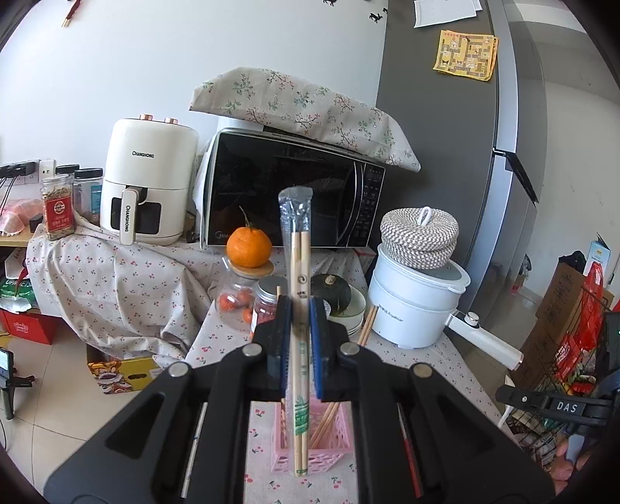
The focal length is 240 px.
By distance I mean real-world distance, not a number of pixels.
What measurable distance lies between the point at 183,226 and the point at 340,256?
461mm

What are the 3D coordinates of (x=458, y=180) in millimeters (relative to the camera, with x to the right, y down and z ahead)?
(463, -183, 568)

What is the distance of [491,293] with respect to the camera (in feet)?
2.084

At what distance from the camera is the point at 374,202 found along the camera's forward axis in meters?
0.637

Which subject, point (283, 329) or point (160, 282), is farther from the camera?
point (160, 282)

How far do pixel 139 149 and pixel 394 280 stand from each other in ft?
1.961

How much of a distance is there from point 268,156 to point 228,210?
0.141 meters

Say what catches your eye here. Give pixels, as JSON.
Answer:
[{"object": "pink basket", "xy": [310, 458]}]

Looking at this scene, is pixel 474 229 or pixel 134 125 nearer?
pixel 134 125

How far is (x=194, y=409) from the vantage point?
0.200 ft

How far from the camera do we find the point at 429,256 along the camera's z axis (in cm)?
39.6

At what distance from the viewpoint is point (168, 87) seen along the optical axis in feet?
1.844

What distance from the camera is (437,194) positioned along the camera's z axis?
637mm

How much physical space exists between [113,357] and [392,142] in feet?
3.059

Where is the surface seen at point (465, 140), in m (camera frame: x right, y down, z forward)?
(0.486, -0.300, 0.526)

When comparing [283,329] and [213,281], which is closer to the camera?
[283,329]

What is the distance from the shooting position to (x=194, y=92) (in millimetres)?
314

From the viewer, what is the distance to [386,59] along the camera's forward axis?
29.83 inches
